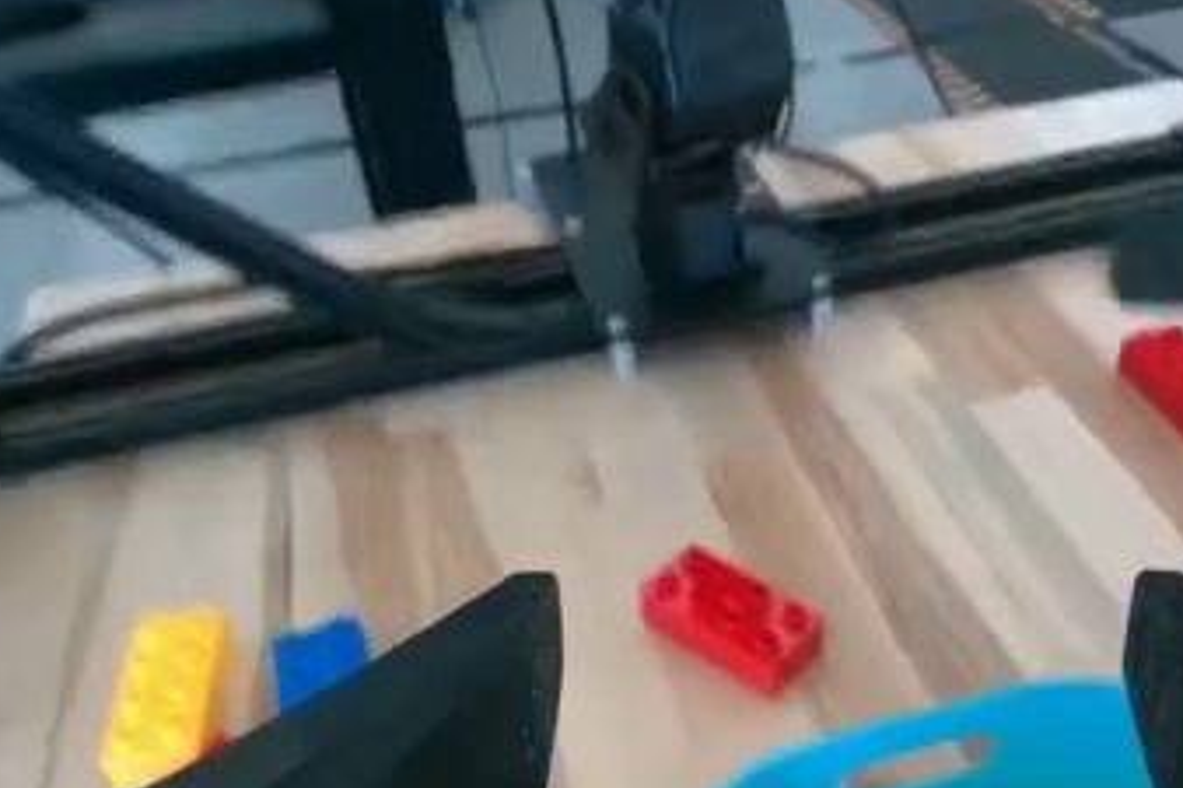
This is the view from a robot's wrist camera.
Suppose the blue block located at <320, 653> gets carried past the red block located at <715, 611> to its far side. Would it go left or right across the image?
Right.
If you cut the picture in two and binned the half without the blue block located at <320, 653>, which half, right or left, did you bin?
Right.
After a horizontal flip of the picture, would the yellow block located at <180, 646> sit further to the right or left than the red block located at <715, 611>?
Right.
